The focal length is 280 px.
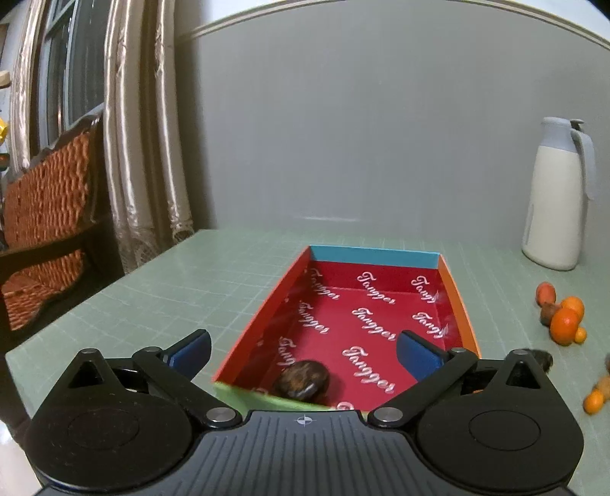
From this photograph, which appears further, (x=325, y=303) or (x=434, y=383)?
(x=325, y=303)

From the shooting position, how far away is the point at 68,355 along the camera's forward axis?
9.20 inches

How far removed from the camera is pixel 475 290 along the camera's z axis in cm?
33.9

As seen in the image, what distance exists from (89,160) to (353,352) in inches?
32.91

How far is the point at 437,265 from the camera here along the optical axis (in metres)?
0.315

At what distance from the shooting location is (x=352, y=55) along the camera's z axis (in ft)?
1.501

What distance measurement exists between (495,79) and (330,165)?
1.322ft

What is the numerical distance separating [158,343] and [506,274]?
48.6 centimetres

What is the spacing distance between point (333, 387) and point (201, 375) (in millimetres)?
117

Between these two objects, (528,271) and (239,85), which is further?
(239,85)

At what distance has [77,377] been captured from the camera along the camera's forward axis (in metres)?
0.064

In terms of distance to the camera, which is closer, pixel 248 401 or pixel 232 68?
pixel 248 401

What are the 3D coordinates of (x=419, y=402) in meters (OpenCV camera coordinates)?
(0.030, 0.036, 0.064)

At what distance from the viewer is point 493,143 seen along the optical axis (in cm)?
43.0

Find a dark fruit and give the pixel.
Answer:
(541, 359)

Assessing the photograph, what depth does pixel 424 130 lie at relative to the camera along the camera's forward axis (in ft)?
1.552

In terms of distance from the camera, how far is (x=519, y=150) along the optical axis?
1.355 ft

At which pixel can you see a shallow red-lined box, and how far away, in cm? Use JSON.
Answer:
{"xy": [463, 312], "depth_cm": 20.8}

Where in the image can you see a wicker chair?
[45, 228]

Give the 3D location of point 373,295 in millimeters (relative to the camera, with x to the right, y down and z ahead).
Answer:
(85, 39, 343)
